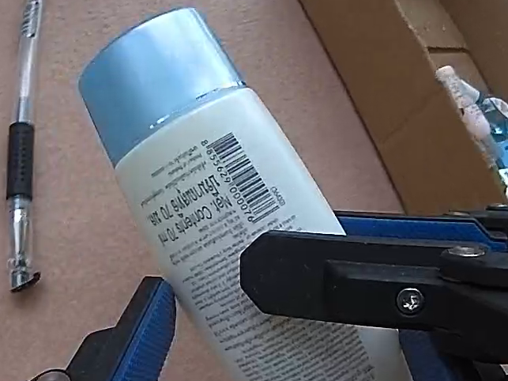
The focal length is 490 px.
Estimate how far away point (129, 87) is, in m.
0.12
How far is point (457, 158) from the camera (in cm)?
22.6
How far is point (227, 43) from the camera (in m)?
0.26
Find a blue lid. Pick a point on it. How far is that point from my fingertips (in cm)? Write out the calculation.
Where the fingertips would meet: at (286, 286), depth ≈ 13.1 cm
Blue lid: at (159, 69), depth ≈ 12.3 cm
Forward = object depth - fingertip depth = 12.3 - 13.1 = -0.8 cm
Right of the fingertips ≈ -3.3 cm
Down from the fingertips ≈ -5.9 cm
Straight-line distance = sqrt(forward^2 + right^2 + down^2) = sqrt((-0.8)^2 + (-3.3)^2 + (-5.9)^2) = 6.8 cm
